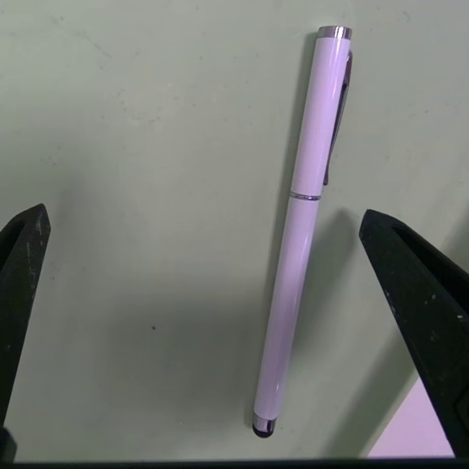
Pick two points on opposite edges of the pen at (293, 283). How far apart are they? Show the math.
Actual span ≈ 13.5 cm
Edge pixels: (267, 436), (338, 26)
Span in the image = √((338 − 267)² + (436 − 26)²) = 416 px
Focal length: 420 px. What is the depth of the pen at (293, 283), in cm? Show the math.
Depth = focal length × actual span / span in the image = 420 × 13.5 / 416 = 13.6 cm
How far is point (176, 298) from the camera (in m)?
0.146
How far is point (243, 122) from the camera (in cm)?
12.7
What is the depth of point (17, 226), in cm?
10.7
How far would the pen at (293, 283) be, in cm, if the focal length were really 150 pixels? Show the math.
Depth = focal length × actual span / span in the image = 150 × 13.5 / 416 = 4.9 cm
